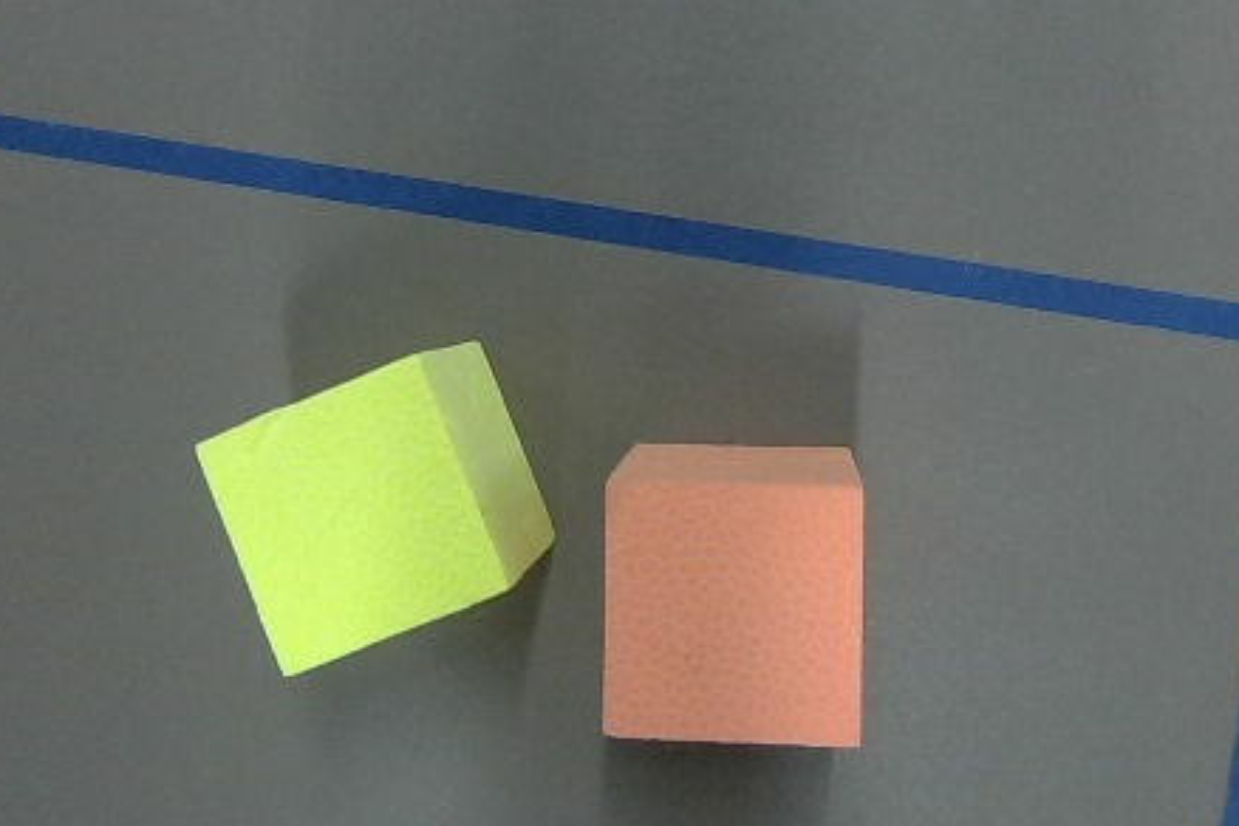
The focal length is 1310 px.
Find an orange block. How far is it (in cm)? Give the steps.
Location: (731, 544)
Edge pixels: (608, 593), (862, 597)
Size in the image = √((862 − 608)² + (597 − 593)²) = 254 px
Real size ≈ 5.9 cm
Distance = focal length × real size / size in the image = 1310 × 5.9 / 254 = 30.4 cm
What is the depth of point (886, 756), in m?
0.363
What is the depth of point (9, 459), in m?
0.385
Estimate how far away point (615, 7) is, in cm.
36.8
